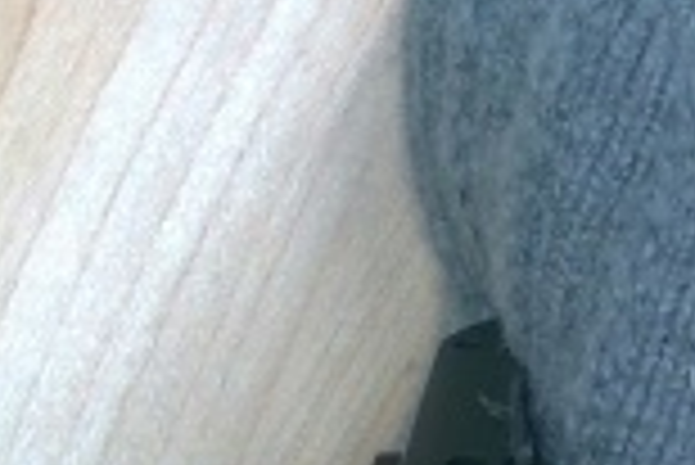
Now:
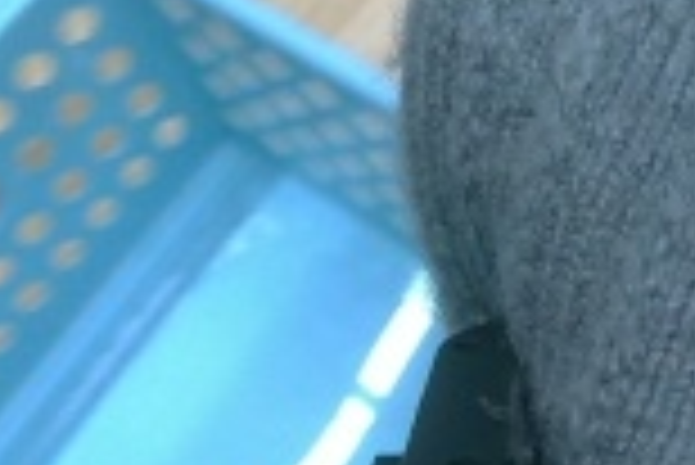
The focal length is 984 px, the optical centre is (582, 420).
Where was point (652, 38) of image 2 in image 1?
moved
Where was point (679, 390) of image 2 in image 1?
moved
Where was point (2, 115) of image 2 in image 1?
out of view
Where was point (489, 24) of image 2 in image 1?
moved
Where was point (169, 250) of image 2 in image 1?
out of view
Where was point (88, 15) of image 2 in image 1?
out of view
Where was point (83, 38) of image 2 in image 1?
out of view
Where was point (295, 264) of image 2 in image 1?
out of view
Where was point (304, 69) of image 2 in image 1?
out of view
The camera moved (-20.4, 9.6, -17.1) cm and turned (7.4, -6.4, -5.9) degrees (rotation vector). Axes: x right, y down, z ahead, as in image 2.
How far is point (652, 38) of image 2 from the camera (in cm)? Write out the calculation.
In image 1: it moved, so can't triangulate
Estimated depth ~ 10.0 cm
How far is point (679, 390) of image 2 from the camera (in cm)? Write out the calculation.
In image 1: it moved, so can't triangulate
Estimated depth ~ 9.5 cm
